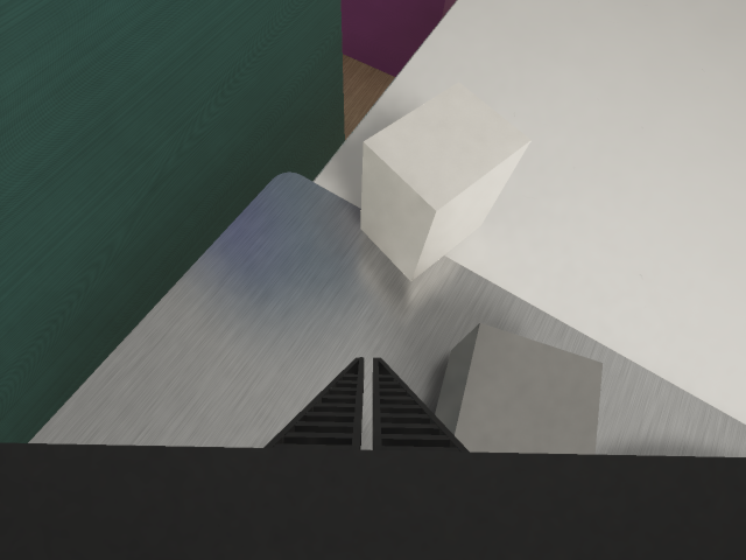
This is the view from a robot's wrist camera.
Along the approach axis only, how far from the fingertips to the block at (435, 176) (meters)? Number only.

0.077

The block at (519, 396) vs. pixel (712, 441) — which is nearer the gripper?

block at (519, 396)

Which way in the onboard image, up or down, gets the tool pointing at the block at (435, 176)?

up

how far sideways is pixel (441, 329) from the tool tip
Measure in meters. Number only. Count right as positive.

0.044

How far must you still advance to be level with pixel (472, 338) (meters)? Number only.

0.062

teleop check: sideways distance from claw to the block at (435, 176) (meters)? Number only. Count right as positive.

0.031

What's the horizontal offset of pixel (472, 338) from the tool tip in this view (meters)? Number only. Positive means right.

0.050

